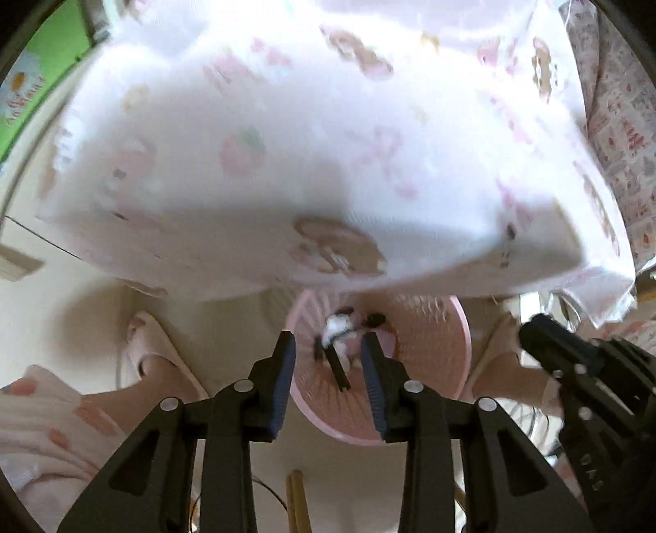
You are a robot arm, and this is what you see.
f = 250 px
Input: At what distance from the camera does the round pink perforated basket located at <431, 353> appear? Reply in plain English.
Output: The distance from the camera to the round pink perforated basket located at <431, 353> is 36.5 centimeters.
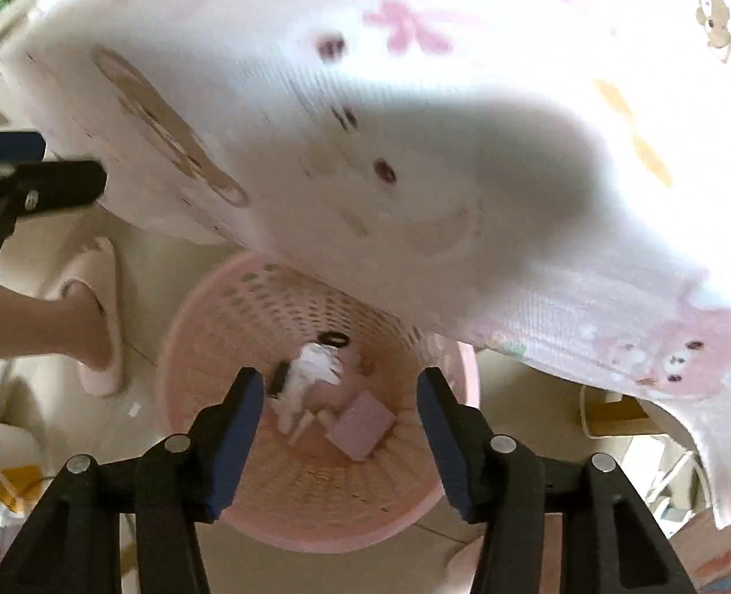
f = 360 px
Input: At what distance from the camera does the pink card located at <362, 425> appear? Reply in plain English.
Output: The distance from the camera to the pink card located at <362, 425> is 40.9 centimeters.
